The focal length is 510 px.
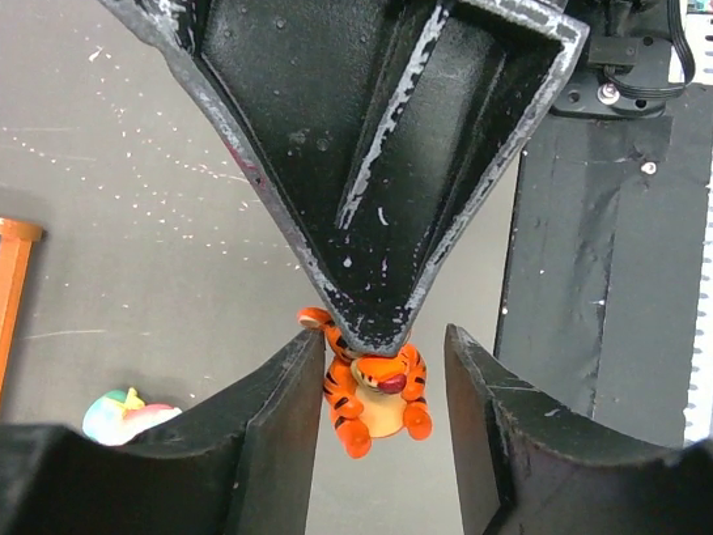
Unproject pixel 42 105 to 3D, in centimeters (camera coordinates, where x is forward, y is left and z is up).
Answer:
(38.4, 23.0, 11.9)

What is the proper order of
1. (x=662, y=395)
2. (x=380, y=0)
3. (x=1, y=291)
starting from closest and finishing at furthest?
(x=380, y=0), (x=662, y=395), (x=1, y=291)

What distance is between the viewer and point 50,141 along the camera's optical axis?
380 mm

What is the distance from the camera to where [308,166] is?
9.6 centimetres

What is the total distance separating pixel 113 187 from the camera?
368 mm

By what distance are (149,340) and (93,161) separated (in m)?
0.14

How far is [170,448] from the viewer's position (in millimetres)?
66

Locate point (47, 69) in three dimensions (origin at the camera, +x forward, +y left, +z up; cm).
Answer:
(38.5, 22.7, 14.6)

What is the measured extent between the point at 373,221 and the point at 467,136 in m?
0.03

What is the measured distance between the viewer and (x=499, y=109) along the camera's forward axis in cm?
9.3

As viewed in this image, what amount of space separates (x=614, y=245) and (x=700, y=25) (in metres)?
0.15

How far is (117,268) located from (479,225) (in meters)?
0.25

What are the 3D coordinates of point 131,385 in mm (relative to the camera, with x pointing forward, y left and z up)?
(353, 153, -81)

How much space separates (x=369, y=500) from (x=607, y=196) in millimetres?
243

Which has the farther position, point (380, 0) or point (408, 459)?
point (408, 459)

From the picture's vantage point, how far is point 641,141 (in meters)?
0.31

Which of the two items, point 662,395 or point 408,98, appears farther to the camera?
point 662,395

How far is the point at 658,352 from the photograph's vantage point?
11.69 inches

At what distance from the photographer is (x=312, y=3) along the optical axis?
83mm

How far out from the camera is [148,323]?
1.166 ft

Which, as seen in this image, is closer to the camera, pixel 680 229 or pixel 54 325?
pixel 680 229

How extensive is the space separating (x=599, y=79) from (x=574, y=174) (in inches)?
2.39

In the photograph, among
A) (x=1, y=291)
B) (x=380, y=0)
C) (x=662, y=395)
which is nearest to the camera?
(x=380, y=0)
